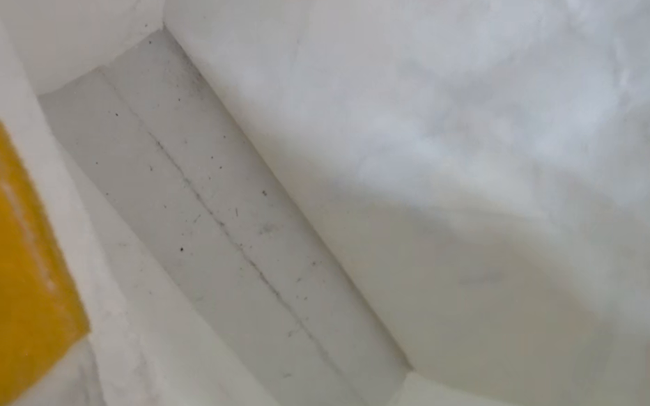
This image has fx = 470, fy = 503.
Question: So how far away from us is the spot at pixel (505, 102) in this picture? Answer in a sentence.
Answer: The spot at pixel (505, 102) has a depth from the camera of 20.3 cm.

Question: please estimate depth for the spot at pixel (211, 331)
Answer in a sentence.
Answer: The range from the camera to the spot at pixel (211, 331) is 26.7 cm.

Question: Can you tell how far the spot at pixel (568, 23) is from the camera? Answer in a sentence.
Answer: The spot at pixel (568, 23) appears at a camera distance of 17.1 cm.

Question: The spot at pixel (563, 168) from the spot at pixel (505, 102), distance? Answer in a sentence.
Answer: The 3D distance between the spot at pixel (563, 168) and the spot at pixel (505, 102) comes to 3.2 cm.

Question: Camera-to-spot at pixel (551, 235) range? Answer in a sentence.
Answer: The distance between the camera and the spot at pixel (551, 235) comes out to 22.1 cm.

Question: Depth estimate for the spot at pixel (467, 127), please. Answer in a sentence.
Answer: The spot at pixel (467, 127) sits 21.7 cm from the camera.

Question: What depth does the camera see the spot at pixel (563, 168) at? Answer in a sentence.
Answer: Seen from the camera, the spot at pixel (563, 168) lies at a depth of 20.5 cm.

